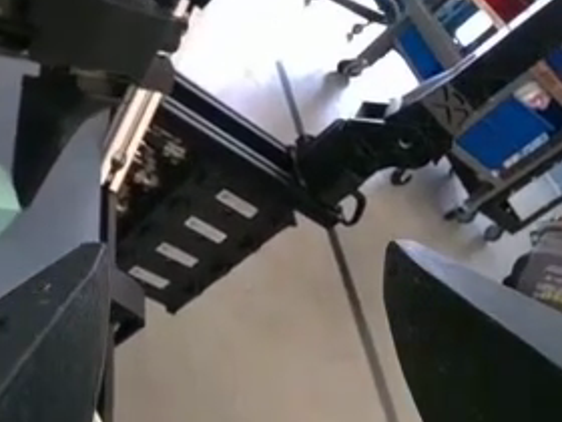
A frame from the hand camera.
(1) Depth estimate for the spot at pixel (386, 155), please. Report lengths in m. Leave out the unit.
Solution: 0.605
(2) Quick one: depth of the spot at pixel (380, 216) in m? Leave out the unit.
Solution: 3.233
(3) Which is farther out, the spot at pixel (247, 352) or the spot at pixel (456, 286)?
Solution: spot at pixel (247, 352)
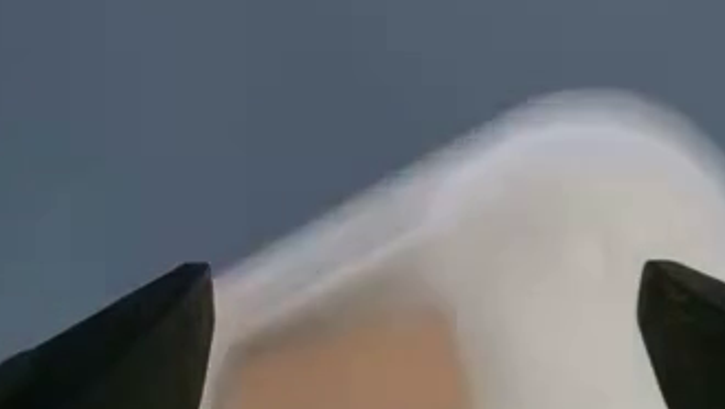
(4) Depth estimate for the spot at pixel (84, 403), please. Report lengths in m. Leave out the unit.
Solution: 0.067
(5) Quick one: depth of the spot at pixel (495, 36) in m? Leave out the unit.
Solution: 0.205
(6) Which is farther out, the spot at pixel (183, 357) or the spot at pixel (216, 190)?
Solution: spot at pixel (216, 190)
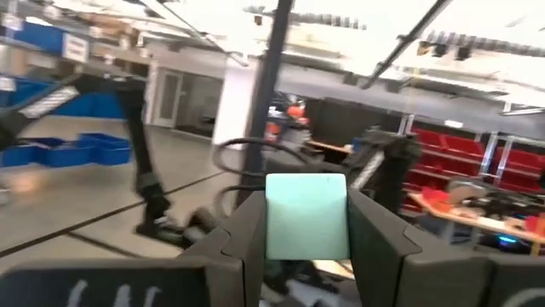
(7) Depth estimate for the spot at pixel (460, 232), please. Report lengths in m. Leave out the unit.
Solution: 2.678
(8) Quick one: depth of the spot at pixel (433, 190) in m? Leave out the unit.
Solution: 2.429
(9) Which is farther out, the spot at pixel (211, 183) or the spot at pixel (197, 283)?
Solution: spot at pixel (211, 183)
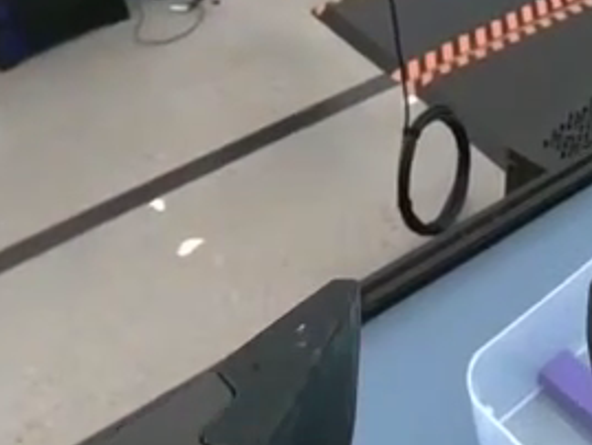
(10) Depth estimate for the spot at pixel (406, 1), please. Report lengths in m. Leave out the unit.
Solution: 2.356
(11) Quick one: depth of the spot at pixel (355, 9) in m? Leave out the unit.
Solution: 2.375
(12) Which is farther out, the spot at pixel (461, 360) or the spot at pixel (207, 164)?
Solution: spot at pixel (207, 164)
